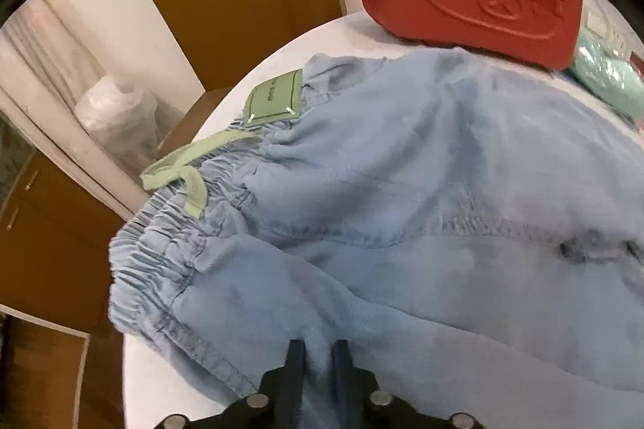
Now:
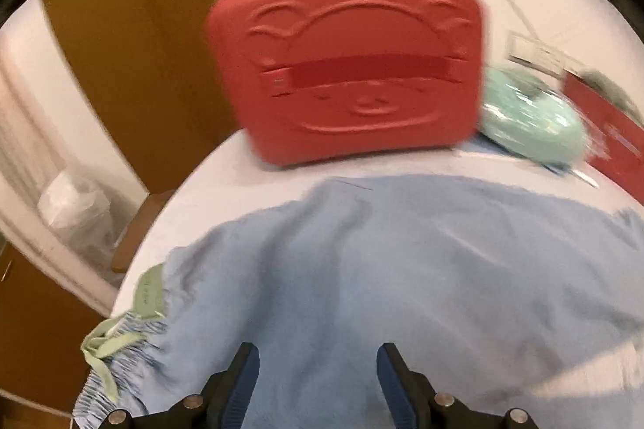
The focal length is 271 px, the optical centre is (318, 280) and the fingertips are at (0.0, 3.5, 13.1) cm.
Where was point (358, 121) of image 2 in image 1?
[483, 18]
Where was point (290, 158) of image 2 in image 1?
[416, 31]
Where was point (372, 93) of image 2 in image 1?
[499, 0]
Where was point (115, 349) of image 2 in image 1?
[212, 147]
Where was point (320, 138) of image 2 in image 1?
[448, 21]
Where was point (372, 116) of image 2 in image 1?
[495, 18]
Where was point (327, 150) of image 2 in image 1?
[450, 35]
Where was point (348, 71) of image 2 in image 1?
out of view
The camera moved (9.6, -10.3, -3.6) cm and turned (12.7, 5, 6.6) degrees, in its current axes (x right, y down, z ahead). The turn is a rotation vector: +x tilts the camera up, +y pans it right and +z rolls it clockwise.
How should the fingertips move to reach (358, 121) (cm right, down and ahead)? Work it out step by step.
Same point in image 1: (483, 18)
Lens distortion: too large to triangulate
Depth ≈ 26.3 cm
Right of the camera ≈ 4.5 cm
Down from the camera ≈ -17.8 cm
Offset = (right, down, depth) - fingertips = (4.5, -17.8, 26.3) - (0.0, 3.5, 13.1) = (4.5, -21.3, 13.2) cm
Between the fingers? no
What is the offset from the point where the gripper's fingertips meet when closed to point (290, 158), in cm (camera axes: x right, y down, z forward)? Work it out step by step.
Same point in image 1: (416, 31)
Lens distortion: too large to triangulate
Depth ≈ 30.0 cm
Right of the camera ≈ -3.3 cm
Down from the camera ≈ -14.6 cm
Offset = (right, down, depth) - fingertips = (-3.3, -14.6, 30.0) - (0.0, 3.5, 13.1) = (-3.3, -18.1, 16.9) cm
Between the fingers? no
